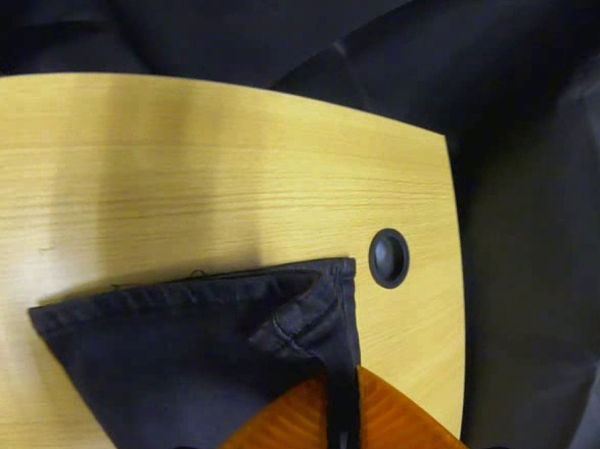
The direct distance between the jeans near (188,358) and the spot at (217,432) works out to fifty-five millimetres.
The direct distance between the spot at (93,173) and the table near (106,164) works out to nine millimetres.
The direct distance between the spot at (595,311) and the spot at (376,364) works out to two hundred twenty-six millimetres.
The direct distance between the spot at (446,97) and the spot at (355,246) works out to two hundred eighty-seven millimetres.
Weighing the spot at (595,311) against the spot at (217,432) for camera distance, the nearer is the spot at (217,432).
